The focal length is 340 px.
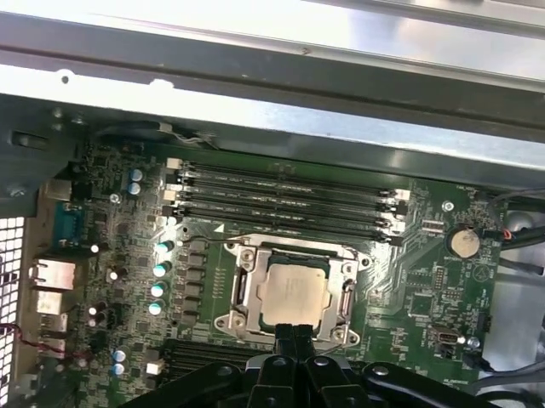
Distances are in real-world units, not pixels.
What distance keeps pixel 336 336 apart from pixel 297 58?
0.659 feet

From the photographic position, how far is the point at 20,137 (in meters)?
0.142

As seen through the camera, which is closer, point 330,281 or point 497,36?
point 330,281

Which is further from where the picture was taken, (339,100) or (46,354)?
(46,354)

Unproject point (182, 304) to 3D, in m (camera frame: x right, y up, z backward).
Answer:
(-0.059, -0.066, -0.228)

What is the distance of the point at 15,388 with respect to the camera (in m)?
0.202

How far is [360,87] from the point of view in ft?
0.264

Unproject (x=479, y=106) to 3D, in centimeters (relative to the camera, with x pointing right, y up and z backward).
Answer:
(5.1, 2.5, -8.1)

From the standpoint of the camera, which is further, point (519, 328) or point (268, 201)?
point (519, 328)

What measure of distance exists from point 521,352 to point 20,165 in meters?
0.350

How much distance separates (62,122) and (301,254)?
158mm

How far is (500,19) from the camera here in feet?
0.826

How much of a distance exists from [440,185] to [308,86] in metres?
0.189

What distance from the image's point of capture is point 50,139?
161 millimetres

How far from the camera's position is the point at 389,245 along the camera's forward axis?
0.227 m

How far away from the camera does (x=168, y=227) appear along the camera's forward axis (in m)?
0.230

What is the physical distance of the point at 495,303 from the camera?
255mm

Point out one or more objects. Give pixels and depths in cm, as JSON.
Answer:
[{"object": "thin silver-grey metal cpu cover", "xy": [242, 280], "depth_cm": 23.0}]
